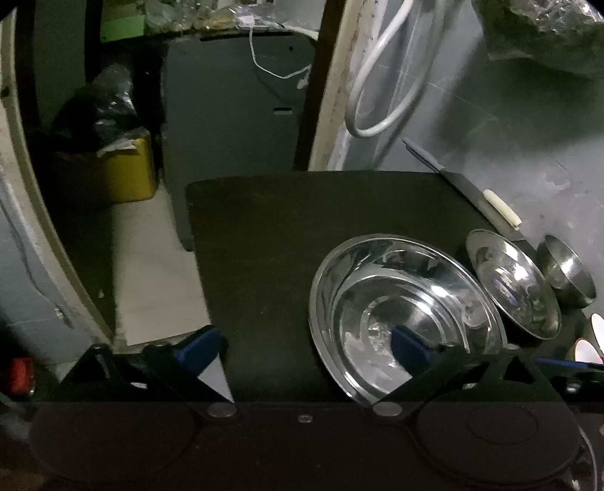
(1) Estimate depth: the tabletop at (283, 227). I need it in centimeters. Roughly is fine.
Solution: Its depth is about 27 cm.
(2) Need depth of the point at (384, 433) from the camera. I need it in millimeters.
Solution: Approximately 51 mm.
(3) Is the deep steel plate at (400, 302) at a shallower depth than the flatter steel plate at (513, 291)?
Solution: yes
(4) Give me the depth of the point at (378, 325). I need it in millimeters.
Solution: 195 mm or so.
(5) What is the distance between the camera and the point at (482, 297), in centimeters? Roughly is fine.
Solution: It's about 20 cm away.
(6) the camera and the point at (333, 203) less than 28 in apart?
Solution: yes
